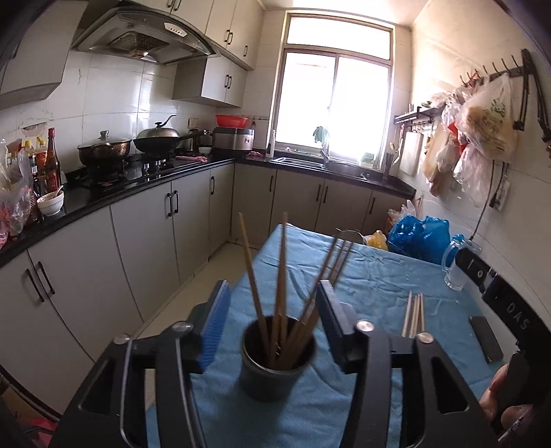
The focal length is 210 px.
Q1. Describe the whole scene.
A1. This is a kitchen with grey cabinets, a dark L-shaped counter, a stove with pans under a range hood, and a bright window. In front is a table with a blue cover, holding a dark container of wooden sticks, a few loose sticks, a blue plastic bag and a clear jug. Plastic bags hang from a rack on the right wall.

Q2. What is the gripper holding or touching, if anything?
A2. Nothing that can be clearly seen

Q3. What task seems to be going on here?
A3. It looks like wooden utensils or sticks are being sorted into or taken out of a dark container on a table.

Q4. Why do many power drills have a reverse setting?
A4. It lets the drill turn the other way, so it can remove screws or back out a stuck bit.

Q5. From the viewpoint of this shot, is the kitchen counter seen at column 139, row 182 under 40 inches away?
A5. Yes.

